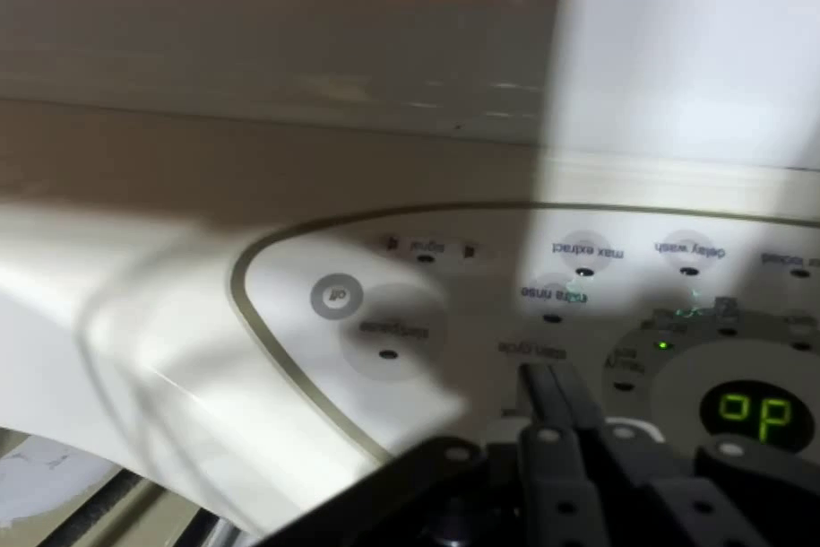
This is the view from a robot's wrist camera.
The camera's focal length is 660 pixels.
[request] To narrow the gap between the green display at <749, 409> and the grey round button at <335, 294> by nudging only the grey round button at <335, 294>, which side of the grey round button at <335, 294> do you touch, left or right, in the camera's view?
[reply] Left.
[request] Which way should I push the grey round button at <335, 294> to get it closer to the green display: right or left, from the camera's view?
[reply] Right.
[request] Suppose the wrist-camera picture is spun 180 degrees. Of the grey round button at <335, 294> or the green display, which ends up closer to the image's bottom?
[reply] The grey round button.
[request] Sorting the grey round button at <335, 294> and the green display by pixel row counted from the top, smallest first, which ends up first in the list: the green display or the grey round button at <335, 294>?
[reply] The grey round button.
